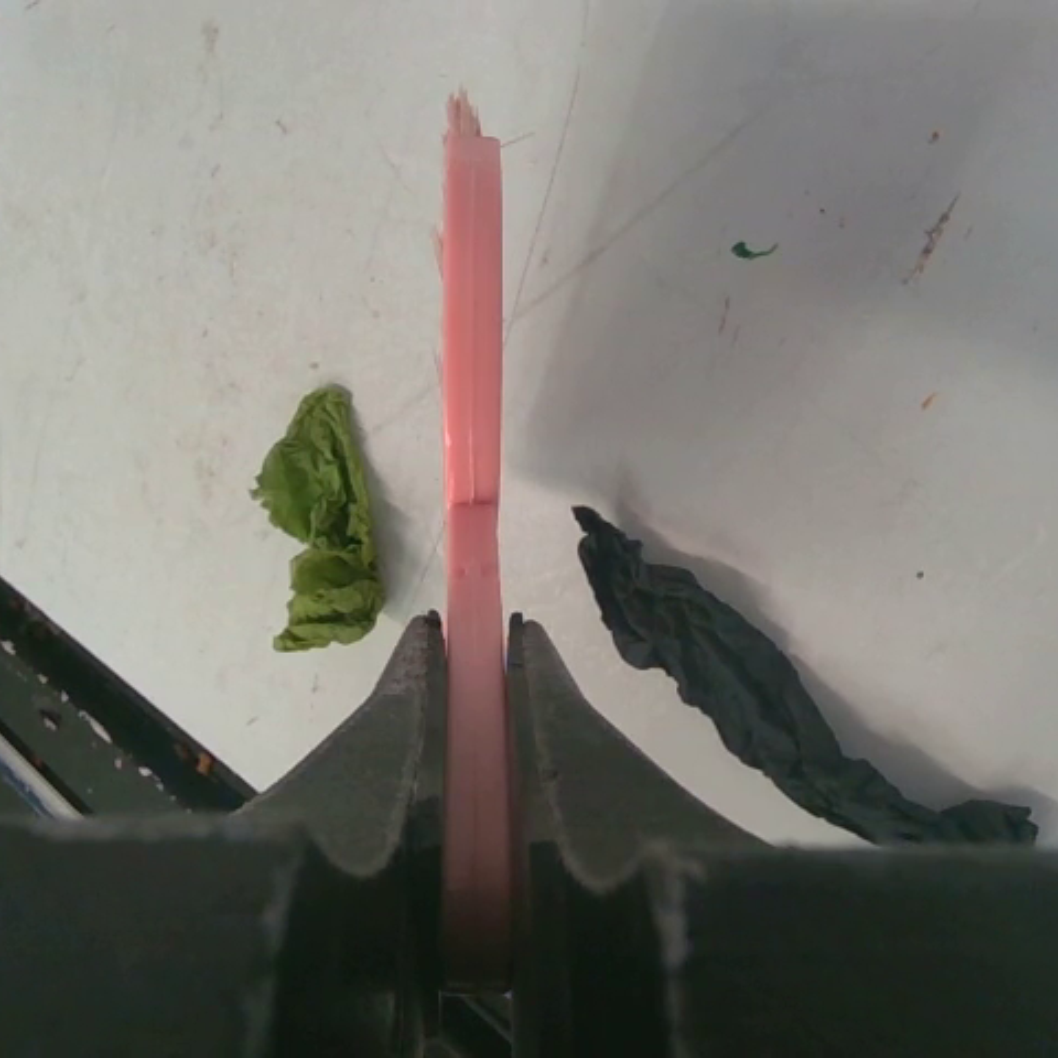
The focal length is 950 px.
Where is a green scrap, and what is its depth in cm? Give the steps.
Location: (309, 483)
Opposite edges: (274, 524), (370, 510)
Size in pixels = sqrt((370 - 274)^2 + (524 - 510)^2) = 97 px
Physical size ≈ 3.6 cm
Distance from the camera = focal length * physical size / size in pixels = 950 * 3.6 / 97 = 35.3 cm
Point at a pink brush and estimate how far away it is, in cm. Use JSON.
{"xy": [479, 166], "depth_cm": 17.1}
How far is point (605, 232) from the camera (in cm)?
28.5
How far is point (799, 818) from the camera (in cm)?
26.4
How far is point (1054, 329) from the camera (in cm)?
22.4
